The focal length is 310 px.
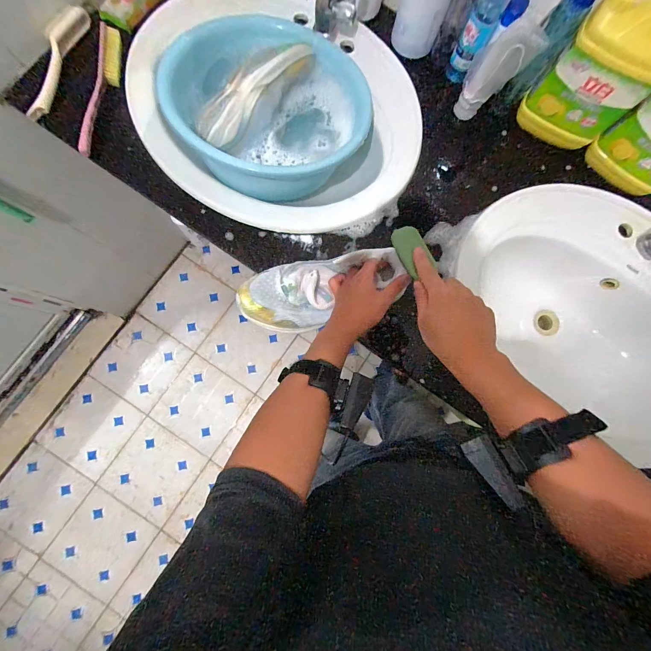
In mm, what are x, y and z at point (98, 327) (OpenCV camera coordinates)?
(-863, 9, 1188)

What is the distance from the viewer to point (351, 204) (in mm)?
558

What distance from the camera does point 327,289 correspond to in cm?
50.0

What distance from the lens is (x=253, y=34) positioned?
21.85 inches

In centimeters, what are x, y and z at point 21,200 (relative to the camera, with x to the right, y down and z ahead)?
(-71.8, -29.7, 74.1)

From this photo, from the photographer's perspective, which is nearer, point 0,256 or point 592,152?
point 592,152

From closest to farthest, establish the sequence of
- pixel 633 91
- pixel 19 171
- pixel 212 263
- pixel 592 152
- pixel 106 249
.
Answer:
pixel 633 91
pixel 592 152
pixel 19 171
pixel 106 249
pixel 212 263

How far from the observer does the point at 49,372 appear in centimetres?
116.3

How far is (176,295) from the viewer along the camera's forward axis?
1.260m

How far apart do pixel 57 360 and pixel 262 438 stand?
4.163ft

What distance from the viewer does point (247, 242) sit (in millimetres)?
543

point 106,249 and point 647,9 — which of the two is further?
point 106,249

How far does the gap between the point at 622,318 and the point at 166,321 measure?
1364 millimetres

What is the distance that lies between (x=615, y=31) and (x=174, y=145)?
2.212ft

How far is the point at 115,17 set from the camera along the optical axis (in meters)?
0.546

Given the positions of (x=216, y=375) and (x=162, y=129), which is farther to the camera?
(x=216, y=375)

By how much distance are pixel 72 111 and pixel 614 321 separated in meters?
1.100

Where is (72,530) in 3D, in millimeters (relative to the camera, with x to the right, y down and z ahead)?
(-943, 766, 1168)

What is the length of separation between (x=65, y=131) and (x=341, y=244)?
1.787ft

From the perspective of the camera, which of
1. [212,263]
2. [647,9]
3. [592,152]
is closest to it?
[647,9]

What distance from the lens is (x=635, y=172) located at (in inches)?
21.97

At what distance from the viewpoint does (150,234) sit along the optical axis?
3.768ft

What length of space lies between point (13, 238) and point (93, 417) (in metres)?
0.687
